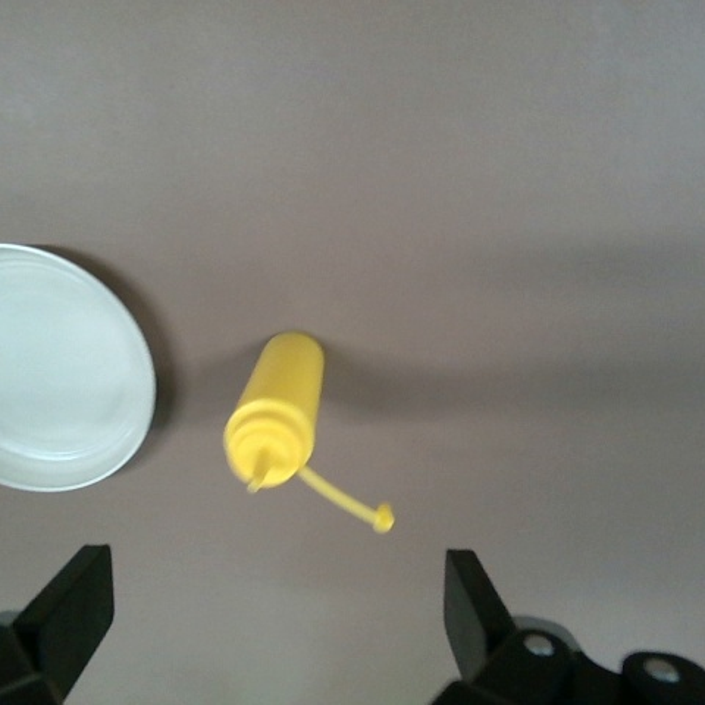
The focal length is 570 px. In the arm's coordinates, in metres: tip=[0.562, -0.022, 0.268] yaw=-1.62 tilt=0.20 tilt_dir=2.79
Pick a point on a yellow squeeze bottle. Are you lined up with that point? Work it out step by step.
Yellow squeeze bottle: pixel (269, 429)
Where the gripper would land: (324, 325)
Error right in the picture ≈ -0.022 m
Error up in the picture ≈ -0.019 m
Picture right, in the arm's axes = (cos(yaw), sin(yaw)) = (cos(-1.62), sin(-1.62)) = (-0.049, -0.999)
Picture up, in the arm's axes = (-sin(yaw), cos(yaw)) = (0.999, -0.049)
Move = error right × picture right + error up × picture up = -0.022 × (-0.049, -0.999) + (-0.019) × (0.999, -0.049) = (-0.018, 0.023) m
Goal = tip + move = (0.562, -0.022) + (-0.018, 0.023) = (0.544, 0.001) m
Length of the move = √((-0.018)² + 0.023²) = 0.029 m
Lined up (within 0.02 m)? 0.029 ≥ 0.02, so no
